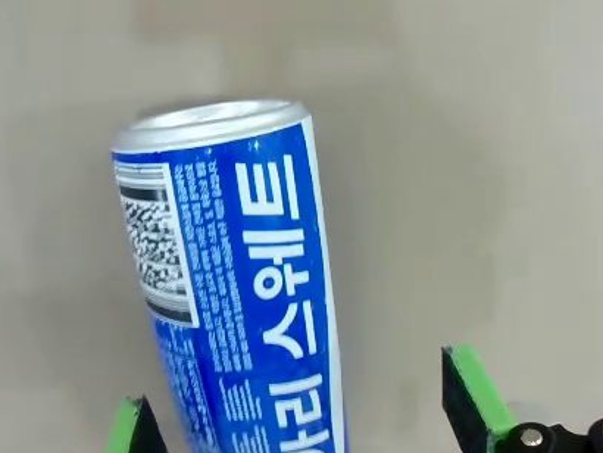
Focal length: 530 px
By my estimate, the surface at (x=408, y=9) is 16.4 centimetres from the camera.
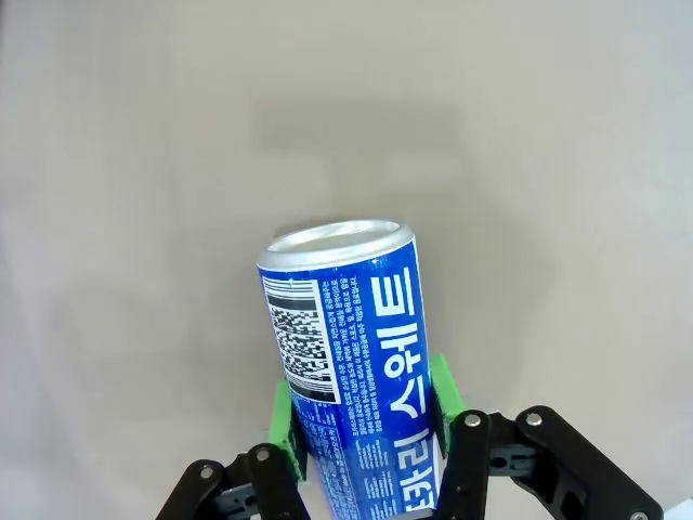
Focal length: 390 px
By my estimate, the surface at (x=595, y=479) is 7.2 centimetres from the camera.
